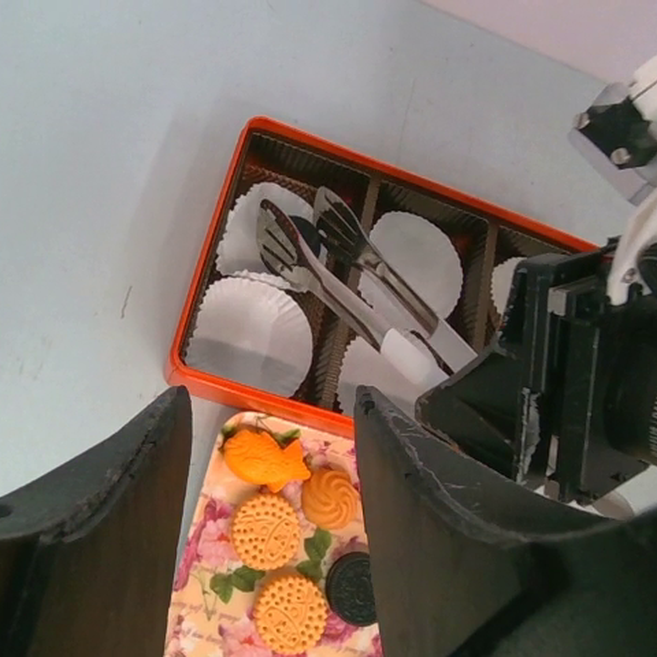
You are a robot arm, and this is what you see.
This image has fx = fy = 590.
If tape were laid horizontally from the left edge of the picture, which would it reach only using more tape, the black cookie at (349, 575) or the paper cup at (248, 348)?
The black cookie.

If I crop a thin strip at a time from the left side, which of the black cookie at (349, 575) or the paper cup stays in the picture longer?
The black cookie.

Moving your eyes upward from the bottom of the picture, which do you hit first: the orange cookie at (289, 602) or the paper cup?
The orange cookie.

